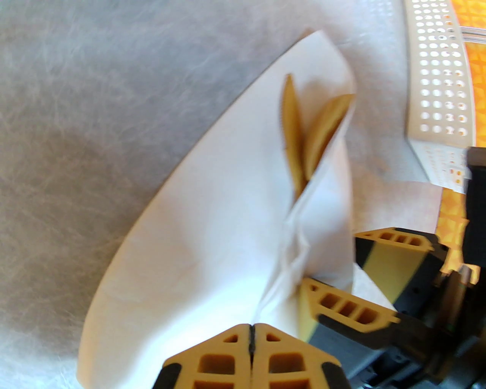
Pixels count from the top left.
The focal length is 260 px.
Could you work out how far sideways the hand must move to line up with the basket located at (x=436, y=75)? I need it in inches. 8.8 inches to the right
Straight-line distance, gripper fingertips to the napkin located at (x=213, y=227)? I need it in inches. approximately 1.5 inches
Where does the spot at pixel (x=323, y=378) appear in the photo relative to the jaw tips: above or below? below
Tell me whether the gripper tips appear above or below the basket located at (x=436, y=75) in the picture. below
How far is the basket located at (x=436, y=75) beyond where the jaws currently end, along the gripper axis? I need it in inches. approximately 6.3 inches
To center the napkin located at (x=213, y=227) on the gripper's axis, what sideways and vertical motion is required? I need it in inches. 0.2 inches to the left, 1.0 inches up
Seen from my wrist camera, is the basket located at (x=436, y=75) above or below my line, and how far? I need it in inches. 4.8 inches up
